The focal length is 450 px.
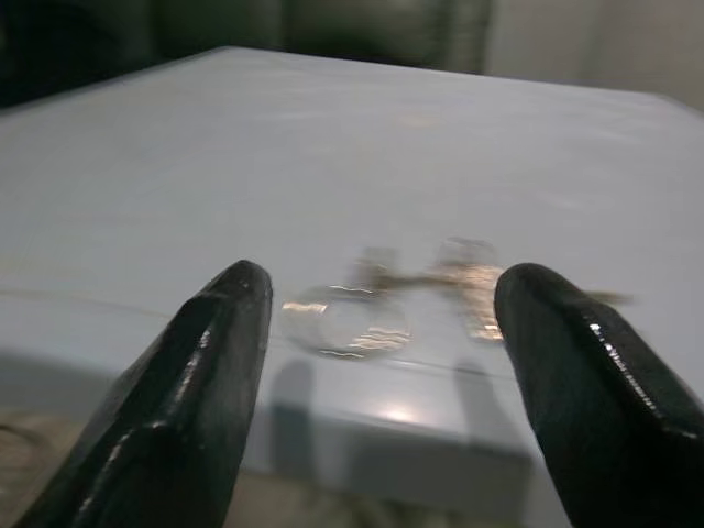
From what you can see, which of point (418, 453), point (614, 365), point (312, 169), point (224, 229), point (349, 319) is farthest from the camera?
point (312, 169)

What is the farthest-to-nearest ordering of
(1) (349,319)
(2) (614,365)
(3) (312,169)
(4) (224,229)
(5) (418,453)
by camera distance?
(3) (312,169) > (4) (224,229) > (1) (349,319) > (5) (418,453) > (2) (614,365)

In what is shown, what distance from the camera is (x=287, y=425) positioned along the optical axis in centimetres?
17.0

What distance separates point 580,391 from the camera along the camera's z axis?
69 millimetres

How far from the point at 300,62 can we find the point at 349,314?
742 millimetres

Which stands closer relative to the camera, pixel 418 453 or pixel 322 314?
pixel 418 453

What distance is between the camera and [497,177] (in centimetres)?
39.1

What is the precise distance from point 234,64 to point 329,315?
71.8 cm

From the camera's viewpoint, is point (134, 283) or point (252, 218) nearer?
point (134, 283)

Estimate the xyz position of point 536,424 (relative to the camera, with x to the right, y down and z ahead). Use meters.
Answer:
(0.035, 0.031, 0.083)

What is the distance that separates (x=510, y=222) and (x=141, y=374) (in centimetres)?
28.9

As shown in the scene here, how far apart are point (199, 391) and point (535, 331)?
0.200 ft

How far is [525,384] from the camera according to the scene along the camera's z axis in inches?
3.49

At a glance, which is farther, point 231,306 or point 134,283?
point 134,283

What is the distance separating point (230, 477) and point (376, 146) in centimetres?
38.9

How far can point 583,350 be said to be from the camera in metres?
0.07

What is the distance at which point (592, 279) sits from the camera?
0.827ft

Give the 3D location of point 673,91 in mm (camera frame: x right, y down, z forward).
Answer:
(645, -337, 890)

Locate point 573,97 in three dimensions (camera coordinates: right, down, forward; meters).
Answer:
(0.383, -0.280, 0.765)

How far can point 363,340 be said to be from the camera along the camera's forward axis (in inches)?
7.79

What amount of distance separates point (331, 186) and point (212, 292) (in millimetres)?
268

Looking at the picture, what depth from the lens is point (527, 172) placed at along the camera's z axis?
0.41 m

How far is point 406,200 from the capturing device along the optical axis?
330mm
